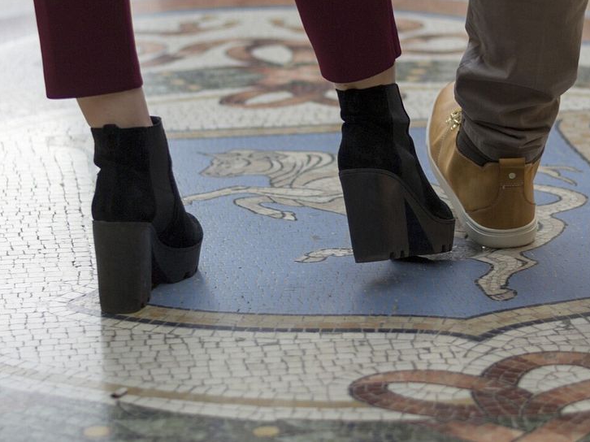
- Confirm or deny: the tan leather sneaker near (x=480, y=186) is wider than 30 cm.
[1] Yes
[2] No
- 2
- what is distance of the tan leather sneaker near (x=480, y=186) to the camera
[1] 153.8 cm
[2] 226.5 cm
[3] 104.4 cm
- 2
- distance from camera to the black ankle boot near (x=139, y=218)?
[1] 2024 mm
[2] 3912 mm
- 1
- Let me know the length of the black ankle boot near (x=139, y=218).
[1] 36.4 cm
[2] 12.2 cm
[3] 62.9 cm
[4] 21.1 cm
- 4
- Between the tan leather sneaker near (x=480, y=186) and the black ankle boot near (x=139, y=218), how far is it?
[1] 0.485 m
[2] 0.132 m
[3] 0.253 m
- 1
